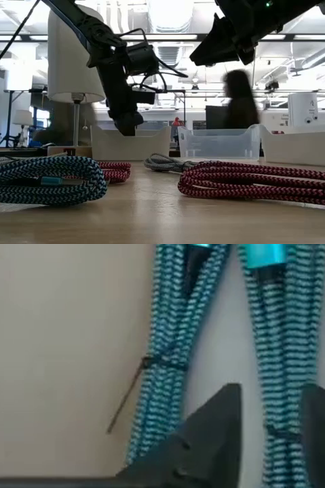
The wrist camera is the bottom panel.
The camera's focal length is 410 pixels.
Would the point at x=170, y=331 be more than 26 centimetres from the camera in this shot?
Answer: no
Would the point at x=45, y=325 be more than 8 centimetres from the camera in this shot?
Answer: yes
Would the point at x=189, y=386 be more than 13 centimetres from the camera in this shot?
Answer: yes
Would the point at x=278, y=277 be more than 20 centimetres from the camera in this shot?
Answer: no
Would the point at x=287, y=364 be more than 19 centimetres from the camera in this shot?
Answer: no
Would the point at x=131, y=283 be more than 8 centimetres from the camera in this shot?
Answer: yes
